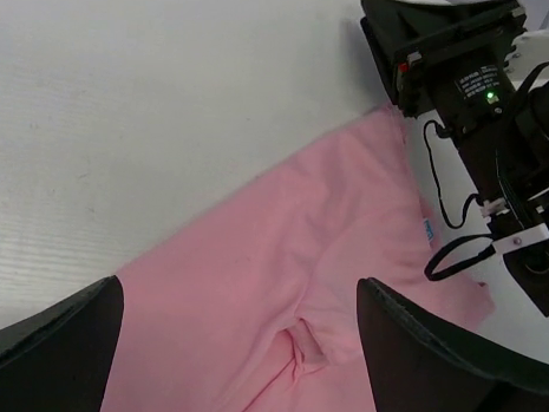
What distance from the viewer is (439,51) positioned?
1.193 feet

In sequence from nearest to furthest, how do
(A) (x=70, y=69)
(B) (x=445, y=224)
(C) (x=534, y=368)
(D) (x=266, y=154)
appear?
(C) (x=534, y=368)
(A) (x=70, y=69)
(D) (x=266, y=154)
(B) (x=445, y=224)

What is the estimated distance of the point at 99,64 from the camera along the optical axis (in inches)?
12.66

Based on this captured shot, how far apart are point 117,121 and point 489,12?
0.945ft

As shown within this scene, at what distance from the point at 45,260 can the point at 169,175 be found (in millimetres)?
101

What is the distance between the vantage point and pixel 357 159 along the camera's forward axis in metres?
0.42

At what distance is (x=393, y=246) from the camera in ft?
1.40

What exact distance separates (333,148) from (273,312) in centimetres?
15.5

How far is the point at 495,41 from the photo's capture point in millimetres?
358

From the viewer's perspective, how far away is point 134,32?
339mm

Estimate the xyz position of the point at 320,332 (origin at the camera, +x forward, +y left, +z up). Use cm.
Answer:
(36.8, -3.7, -10.1)

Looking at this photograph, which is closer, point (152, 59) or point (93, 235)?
point (93, 235)

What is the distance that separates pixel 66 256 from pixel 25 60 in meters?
0.13

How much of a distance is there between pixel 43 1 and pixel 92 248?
0.17 meters

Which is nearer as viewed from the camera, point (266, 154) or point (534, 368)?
point (534, 368)

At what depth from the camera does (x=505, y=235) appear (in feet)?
1.07

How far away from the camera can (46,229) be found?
0.28 metres

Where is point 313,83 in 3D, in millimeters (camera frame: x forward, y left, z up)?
(417, -34, 108)

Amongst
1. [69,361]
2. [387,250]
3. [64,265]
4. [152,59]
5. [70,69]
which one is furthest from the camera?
[387,250]

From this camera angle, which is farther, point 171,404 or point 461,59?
point 461,59

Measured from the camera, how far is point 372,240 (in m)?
0.42

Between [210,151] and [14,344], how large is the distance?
0.27 meters

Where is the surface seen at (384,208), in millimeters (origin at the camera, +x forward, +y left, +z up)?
(431, -100, -2)
